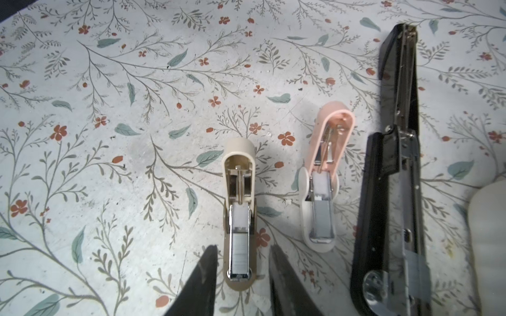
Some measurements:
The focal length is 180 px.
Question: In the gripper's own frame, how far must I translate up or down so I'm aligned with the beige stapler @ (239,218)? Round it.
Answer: Move 2 centimeters down.

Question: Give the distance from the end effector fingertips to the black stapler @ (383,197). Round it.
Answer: Approximately 14 centimeters.

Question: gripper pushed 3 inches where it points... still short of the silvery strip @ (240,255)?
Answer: no

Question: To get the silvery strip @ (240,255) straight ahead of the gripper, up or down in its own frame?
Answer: Shift down.

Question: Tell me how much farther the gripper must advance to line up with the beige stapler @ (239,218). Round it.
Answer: The beige stapler @ (239,218) is 5 centimeters ahead.

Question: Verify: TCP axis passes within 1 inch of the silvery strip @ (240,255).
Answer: no

